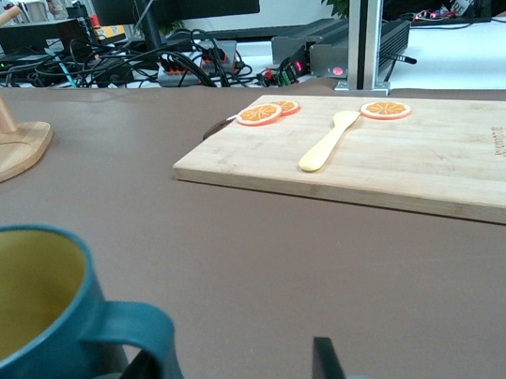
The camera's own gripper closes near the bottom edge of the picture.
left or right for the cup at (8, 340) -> left
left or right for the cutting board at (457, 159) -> right
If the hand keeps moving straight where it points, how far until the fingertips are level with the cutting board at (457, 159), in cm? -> 17.5 cm
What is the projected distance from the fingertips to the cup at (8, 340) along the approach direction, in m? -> 0.007 m
